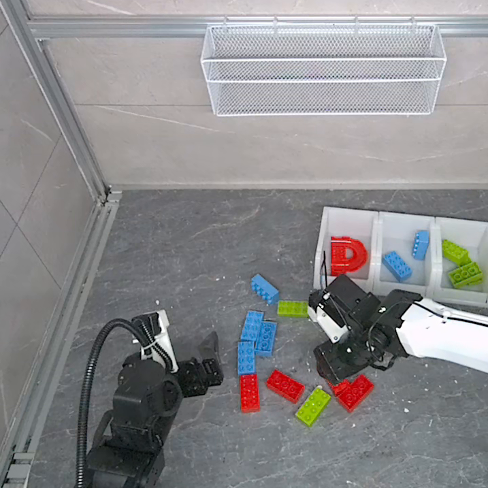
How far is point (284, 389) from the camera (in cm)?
89.5
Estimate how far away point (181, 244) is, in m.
1.125
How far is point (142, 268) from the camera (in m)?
1.083
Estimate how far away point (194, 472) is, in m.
0.819
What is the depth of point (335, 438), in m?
0.855
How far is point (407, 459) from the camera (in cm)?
83.1
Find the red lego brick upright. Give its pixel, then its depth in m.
(250, 386), 0.894 m
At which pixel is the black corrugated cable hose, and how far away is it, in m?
(124, 322), 0.623 m
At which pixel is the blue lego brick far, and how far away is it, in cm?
(267, 291), 101.1 cm
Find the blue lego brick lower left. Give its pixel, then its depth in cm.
(247, 348), 93.9 cm
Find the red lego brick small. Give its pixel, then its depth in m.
(288, 387), 0.891 m
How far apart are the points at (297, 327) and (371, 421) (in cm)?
22.8
